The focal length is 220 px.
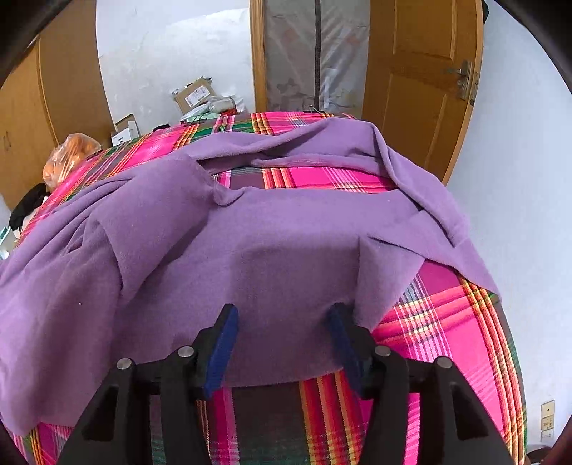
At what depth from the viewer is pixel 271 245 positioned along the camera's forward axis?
0.148 m

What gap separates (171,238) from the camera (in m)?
0.139

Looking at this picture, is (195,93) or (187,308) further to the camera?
(195,93)

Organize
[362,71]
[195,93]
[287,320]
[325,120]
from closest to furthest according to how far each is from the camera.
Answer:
[287,320], [325,120], [195,93], [362,71]

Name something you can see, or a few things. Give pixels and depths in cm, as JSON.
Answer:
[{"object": "soft purple fleece garment", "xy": [250, 250], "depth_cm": 14.7}, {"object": "plaid cloth", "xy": [446, 322], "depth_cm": 11.8}]

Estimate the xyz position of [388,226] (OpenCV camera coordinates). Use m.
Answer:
(0.084, -0.020, 0.162)

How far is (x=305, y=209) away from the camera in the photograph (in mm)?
175

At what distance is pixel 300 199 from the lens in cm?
18.5

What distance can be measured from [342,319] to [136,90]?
60.21 inches

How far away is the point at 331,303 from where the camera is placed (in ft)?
0.415

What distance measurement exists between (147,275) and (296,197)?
0.135 metres

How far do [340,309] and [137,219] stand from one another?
13.4 cm

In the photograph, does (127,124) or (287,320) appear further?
(127,124)

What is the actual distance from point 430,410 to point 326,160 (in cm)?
24.8

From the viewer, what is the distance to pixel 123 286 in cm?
11.0

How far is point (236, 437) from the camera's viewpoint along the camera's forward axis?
0.082 m

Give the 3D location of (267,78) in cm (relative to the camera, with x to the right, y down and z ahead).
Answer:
(-10.7, -116.6, 113.4)

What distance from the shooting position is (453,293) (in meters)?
0.131
